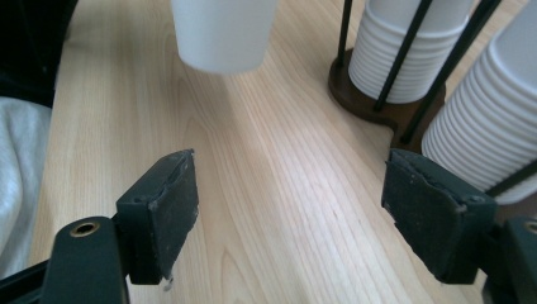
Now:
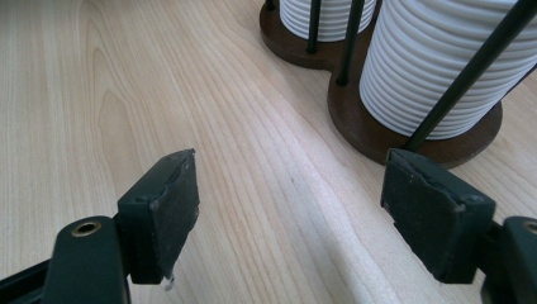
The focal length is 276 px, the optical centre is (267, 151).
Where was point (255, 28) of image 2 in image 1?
[322, 80]
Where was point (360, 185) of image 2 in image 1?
hidden
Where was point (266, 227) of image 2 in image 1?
[337, 261]
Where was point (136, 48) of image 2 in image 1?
[216, 83]
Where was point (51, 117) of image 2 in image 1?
[140, 134]
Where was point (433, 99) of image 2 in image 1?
[500, 170]
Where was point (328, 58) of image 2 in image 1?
[393, 118]
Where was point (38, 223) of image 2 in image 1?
hidden
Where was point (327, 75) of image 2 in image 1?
[389, 131]
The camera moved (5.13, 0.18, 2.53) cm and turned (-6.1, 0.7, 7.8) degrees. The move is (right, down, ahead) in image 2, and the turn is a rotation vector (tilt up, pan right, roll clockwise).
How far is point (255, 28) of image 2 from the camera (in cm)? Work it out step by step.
Match in image 1: (322, 80)
Lens distortion: small
Without the rotation = (322, 80) rotated by (6.1, -0.7, -7.8) degrees = (308, 41)
Parallax in x = 308 - 255 = 53 px
Pixels from centre = 308 - 267 = 41 px
Depth = (focal length * move right - pixels from centre * move ahead) / parallax = (276 * 5.13 - 41 * 2.53) / 53 = (1415.88 - 103.73) / 53 = 1312.15 / 53 = 24.8 cm
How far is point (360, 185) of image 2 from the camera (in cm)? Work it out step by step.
Match in image 1: hidden, so can't triangulate
Depth ≈ 16.6 cm
